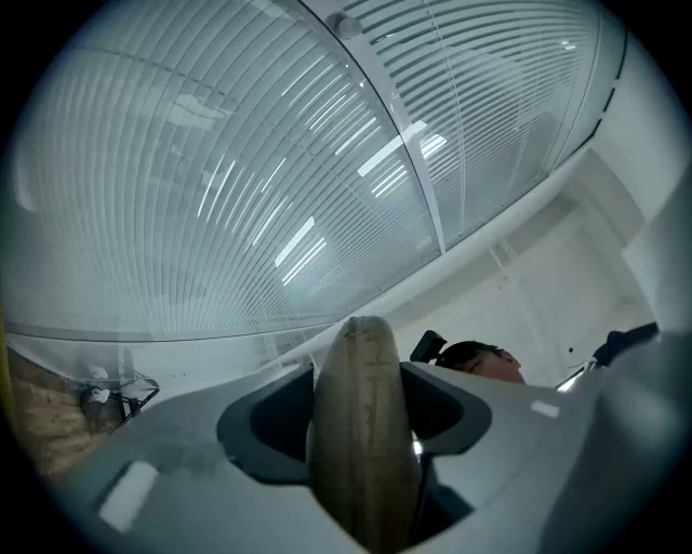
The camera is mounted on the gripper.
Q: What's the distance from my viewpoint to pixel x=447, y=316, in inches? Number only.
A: 82.7
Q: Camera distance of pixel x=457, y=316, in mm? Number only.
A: 2027
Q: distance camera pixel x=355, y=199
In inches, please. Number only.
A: 16.2
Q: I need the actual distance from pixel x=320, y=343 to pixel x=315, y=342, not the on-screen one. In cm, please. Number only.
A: 37.4
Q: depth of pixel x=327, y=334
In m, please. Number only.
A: 1.990
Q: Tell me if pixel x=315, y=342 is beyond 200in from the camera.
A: no
